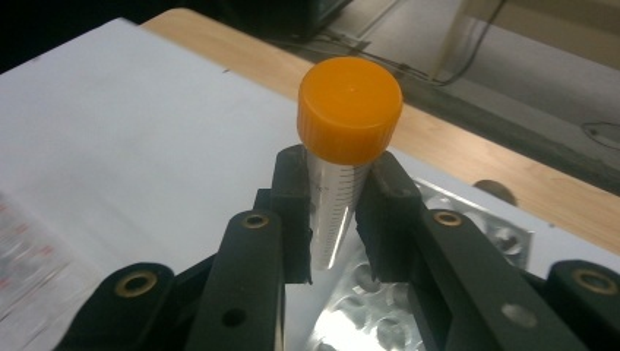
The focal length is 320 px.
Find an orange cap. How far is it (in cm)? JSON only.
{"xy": [350, 91], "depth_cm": 5.6}
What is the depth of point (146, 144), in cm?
32.8
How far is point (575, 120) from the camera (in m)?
1.497
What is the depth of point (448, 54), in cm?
155.9
